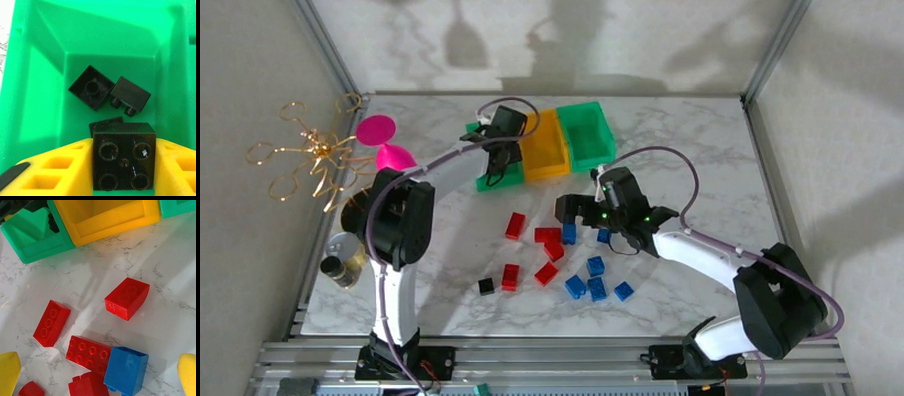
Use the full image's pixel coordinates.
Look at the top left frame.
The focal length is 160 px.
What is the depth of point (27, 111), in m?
0.102
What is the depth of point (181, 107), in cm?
10.6
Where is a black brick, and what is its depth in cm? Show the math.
Pixel: (123, 151)
Edge pixels: (93, 156), (155, 155)
Apparent size = √((155 - 93)² + (156 - 155)²) = 62 px
Actual size ≈ 3.1 cm
Depth = focal length · actual size / apparent size = 160 · 3.1 / 62 = 8.0 cm
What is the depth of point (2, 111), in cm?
8.8
